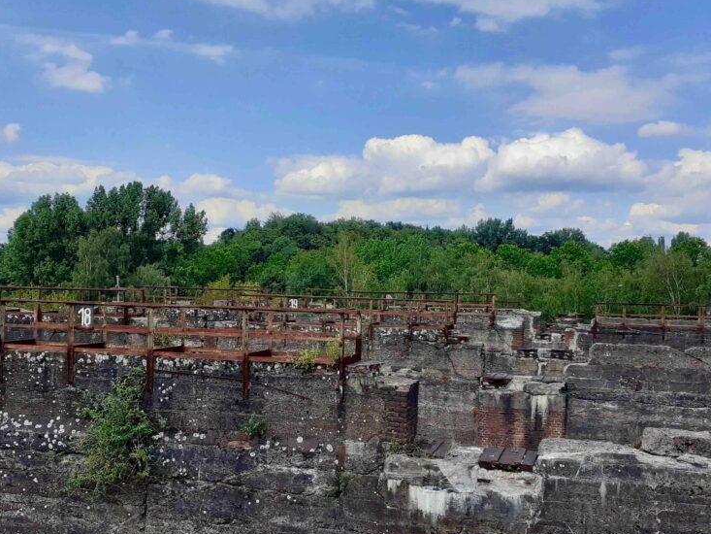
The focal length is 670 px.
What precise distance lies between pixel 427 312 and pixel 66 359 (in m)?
13.6

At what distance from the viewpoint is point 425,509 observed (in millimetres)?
7647

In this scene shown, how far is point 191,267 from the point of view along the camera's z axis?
60.1 metres

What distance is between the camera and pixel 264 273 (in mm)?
64342

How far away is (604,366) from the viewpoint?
46.0 ft

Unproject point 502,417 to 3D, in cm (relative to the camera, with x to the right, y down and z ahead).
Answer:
(284, 290, 1266)

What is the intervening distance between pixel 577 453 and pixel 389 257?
63.1 meters

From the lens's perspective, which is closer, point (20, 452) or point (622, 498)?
point (622, 498)

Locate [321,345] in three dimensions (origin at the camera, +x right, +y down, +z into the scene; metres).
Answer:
(-0.70, 1.61, 13.65)

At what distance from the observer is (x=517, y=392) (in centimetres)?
1267

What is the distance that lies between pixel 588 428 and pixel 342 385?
690 cm

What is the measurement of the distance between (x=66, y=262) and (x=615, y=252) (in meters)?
59.7

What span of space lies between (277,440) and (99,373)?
2.64 m

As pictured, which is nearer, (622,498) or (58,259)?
(622,498)

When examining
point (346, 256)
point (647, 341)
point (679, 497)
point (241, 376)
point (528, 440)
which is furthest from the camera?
point (346, 256)

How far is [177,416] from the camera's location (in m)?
8.76

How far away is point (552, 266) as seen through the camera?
69056 mm

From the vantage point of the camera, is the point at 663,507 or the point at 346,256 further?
the point at 346,256

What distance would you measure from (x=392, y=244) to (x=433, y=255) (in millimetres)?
13973

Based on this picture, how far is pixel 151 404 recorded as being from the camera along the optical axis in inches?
349

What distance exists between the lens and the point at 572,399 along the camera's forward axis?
1302 cm

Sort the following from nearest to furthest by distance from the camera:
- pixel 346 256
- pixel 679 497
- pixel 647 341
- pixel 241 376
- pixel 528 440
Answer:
pixel 679 497, pixel 241 376, pixel 528 440, pixel 647 341, pixel 346 256

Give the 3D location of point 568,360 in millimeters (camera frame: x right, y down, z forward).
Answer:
(5379, 2365, 16600)
